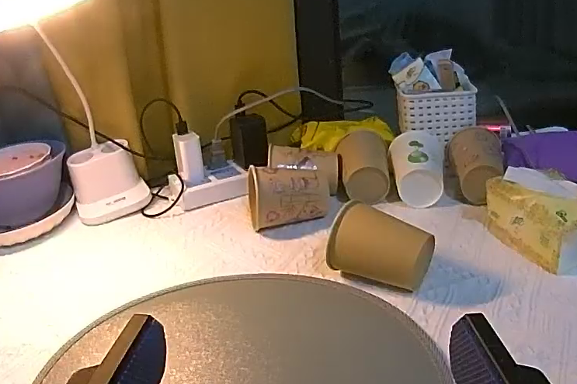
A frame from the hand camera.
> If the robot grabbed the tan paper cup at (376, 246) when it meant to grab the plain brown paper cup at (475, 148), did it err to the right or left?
left
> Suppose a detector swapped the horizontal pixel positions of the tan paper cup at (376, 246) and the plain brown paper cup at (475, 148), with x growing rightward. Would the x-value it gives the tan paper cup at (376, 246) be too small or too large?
too large
